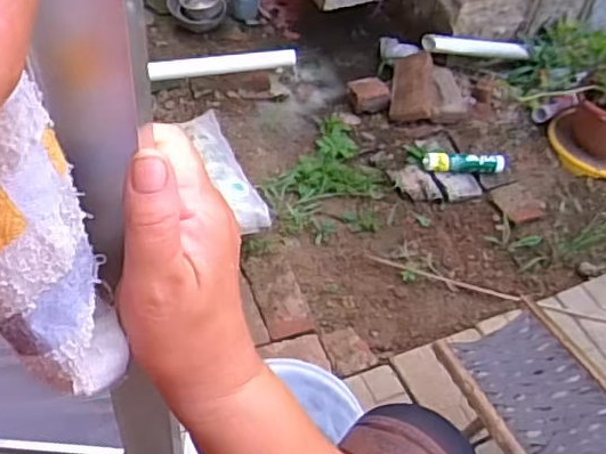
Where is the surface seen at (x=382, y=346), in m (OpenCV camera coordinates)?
(0.171, 0.256, 1.443)

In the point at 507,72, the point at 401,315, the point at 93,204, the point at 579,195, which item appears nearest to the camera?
the point at 93,204

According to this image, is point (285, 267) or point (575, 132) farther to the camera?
point (575, 132)

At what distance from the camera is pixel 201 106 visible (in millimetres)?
1863

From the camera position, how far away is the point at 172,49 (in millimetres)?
1971

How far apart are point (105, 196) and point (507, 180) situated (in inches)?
62.43

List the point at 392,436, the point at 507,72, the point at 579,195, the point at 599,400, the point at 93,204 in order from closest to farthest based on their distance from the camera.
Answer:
the point at 93,204 → the point at 392,436 → the point at 599,400 → the point at 579,195 → the point at 507,72

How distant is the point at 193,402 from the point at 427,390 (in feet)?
3.819

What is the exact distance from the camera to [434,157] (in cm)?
174.1

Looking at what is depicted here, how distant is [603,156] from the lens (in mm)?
1856

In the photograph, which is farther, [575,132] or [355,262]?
[575,132]

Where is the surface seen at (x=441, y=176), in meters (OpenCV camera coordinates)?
(0.355, -0.131, 1.735)

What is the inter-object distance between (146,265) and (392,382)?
1.173 metres

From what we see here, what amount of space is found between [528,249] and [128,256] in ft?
4.908

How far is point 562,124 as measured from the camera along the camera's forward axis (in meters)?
1.870

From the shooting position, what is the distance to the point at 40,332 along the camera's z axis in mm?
261

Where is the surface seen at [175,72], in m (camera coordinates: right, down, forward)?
(-0.362, -0.438, 1.889)

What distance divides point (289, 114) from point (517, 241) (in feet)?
2.283

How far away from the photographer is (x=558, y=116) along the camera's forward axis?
1866mm

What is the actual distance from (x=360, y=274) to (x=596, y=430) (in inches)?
25.56

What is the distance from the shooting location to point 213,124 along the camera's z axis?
5.514 feet

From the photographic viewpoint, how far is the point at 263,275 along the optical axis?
1.529m

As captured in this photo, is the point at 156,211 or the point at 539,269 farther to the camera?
the point at 539,269
